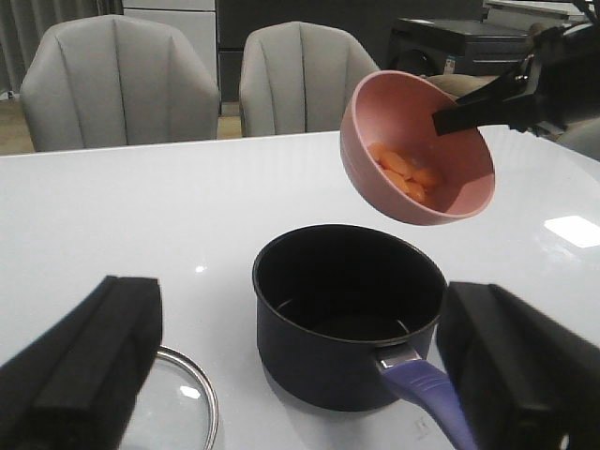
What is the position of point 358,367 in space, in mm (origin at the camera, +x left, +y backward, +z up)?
(-43, -341, -120)

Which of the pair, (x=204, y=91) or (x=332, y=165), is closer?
(x=332, y=165)

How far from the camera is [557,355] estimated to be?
75mm

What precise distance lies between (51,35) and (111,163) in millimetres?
625

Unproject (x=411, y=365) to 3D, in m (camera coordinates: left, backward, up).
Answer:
(-0.076, -0.320, -0.111)

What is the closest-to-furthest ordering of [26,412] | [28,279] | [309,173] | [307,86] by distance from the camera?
1. [26,412]
2. [28,279]
3. [309,173]
4. [307,86]

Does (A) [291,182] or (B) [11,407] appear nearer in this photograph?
(B) [11,407]

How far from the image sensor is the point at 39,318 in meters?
0.457

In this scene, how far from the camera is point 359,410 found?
37.2cm

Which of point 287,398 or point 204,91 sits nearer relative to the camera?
point 287,398

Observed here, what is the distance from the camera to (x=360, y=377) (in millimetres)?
347

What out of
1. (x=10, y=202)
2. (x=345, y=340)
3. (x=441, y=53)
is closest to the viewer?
(x=345, y=340)

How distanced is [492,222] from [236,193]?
39.0cm

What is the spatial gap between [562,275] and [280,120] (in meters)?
0.994

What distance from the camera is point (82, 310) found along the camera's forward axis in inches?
3.62

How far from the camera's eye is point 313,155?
2.899ft

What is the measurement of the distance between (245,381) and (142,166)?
0.498m

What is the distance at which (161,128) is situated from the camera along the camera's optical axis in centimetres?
132.6

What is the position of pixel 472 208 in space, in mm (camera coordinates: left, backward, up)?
(-129, -345, -3)

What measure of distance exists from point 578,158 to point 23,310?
999 mm

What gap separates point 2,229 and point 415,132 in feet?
1.733

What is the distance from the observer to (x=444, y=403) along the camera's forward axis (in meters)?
0.279

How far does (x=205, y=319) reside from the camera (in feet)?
1.528
